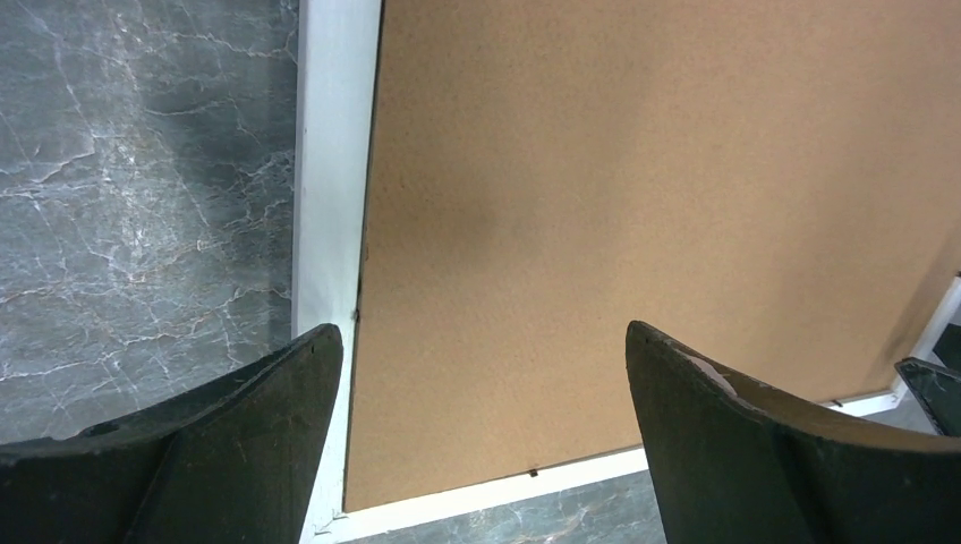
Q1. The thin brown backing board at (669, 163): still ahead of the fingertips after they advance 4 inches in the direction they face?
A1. no

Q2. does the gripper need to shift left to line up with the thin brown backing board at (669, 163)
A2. no

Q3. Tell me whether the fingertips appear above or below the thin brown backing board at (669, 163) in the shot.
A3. below

